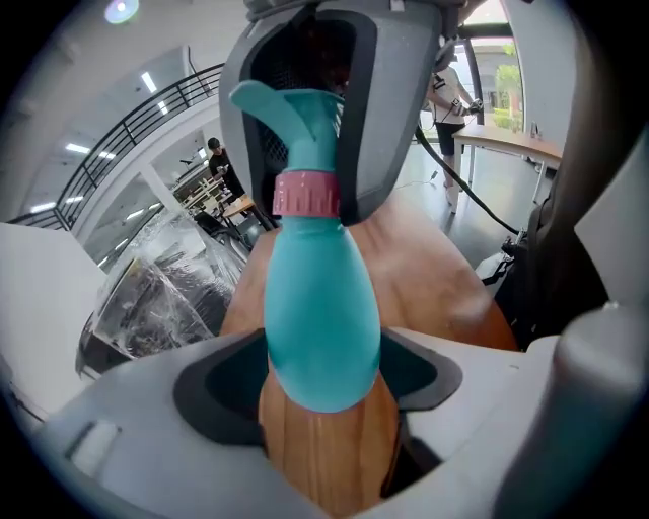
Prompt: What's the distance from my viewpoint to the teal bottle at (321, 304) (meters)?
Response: approx. 0.058 meters

